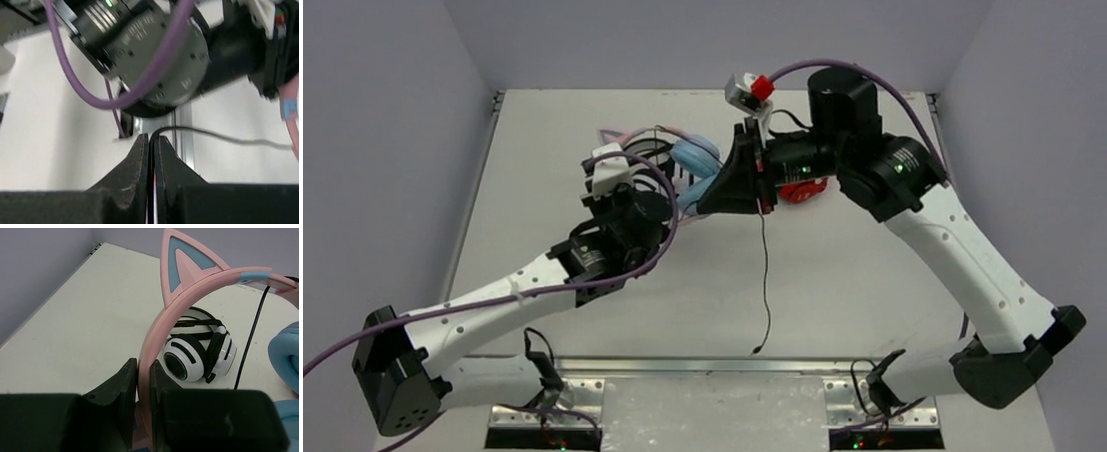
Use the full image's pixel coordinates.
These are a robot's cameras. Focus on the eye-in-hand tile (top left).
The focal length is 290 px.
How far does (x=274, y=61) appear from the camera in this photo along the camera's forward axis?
0.777 ft

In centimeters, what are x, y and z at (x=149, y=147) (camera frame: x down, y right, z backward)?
(1.4, 0.0, -12.0)

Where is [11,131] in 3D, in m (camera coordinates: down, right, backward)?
(0.053, -0.372, -0.789)

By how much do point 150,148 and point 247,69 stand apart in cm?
16.5

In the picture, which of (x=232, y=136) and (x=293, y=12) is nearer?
(x=293, y=12)

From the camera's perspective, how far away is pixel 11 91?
0.860 meters

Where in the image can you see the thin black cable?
(209, 132)

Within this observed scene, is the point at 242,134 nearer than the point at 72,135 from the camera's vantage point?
Yes

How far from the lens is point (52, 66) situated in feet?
2.741

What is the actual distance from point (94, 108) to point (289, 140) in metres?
0.435

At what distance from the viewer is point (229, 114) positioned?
0.579m

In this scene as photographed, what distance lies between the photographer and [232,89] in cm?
59.9

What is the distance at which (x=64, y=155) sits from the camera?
2.250ft

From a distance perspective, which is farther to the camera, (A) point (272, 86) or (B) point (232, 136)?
(B) point (232, 136)

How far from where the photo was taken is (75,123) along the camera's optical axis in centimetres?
71.5

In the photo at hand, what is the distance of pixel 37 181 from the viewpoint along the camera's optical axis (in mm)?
685

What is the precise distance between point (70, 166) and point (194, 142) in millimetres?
289

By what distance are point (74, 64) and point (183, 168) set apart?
757 millimetres
